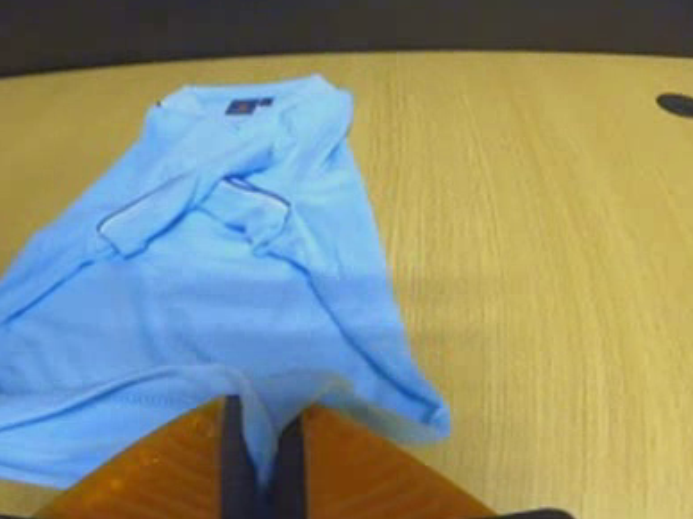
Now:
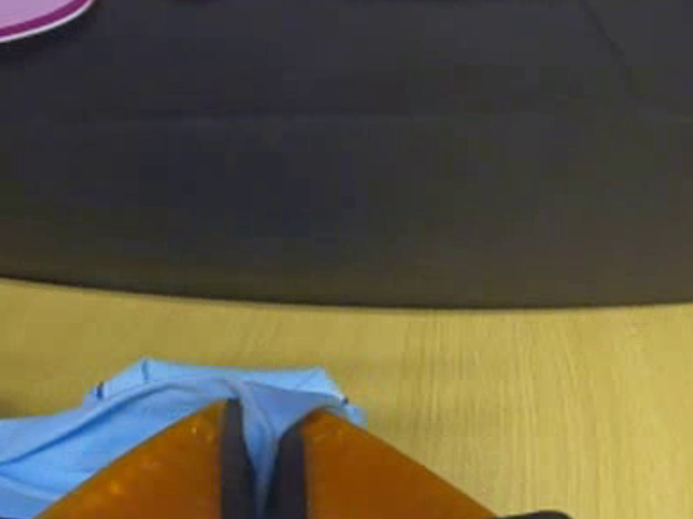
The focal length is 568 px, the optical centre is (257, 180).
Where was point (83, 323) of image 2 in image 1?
[138, 93]
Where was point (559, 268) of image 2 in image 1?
[469, 14]
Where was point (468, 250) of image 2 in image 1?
out of view
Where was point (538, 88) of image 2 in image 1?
out of view
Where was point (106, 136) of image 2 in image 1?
out of view
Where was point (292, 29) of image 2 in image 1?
out of view
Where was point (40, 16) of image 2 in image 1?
out of view
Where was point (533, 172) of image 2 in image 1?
out of view
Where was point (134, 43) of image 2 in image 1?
out of view
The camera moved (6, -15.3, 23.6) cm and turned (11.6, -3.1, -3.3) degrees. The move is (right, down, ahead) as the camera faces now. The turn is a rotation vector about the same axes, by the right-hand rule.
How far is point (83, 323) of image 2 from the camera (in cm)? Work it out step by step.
In image 1: (138, 93)
Lens distortion: too large to triangulate
Depth by eye: about 54.6 cm
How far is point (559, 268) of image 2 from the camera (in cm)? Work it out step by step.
In image 1: (469, 14)
Lens distortion: too large to triangulate
Depth by eye: about 38.1 cm
